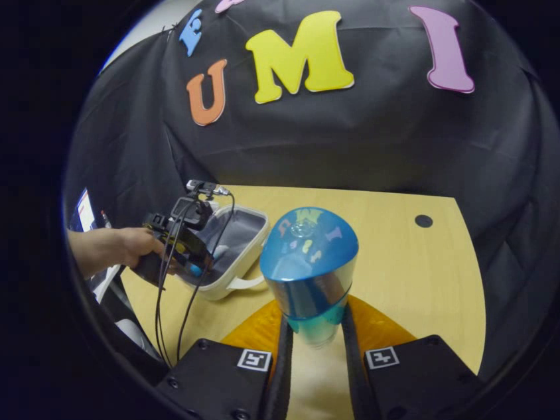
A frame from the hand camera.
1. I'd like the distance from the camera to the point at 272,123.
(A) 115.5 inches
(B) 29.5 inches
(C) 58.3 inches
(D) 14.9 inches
B
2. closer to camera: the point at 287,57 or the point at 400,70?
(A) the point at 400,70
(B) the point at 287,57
A
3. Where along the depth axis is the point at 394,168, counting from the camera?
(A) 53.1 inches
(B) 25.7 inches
B
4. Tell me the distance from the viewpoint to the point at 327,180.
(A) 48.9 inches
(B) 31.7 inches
B
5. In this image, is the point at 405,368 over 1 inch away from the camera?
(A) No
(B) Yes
B
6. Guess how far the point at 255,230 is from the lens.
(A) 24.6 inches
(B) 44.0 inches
A
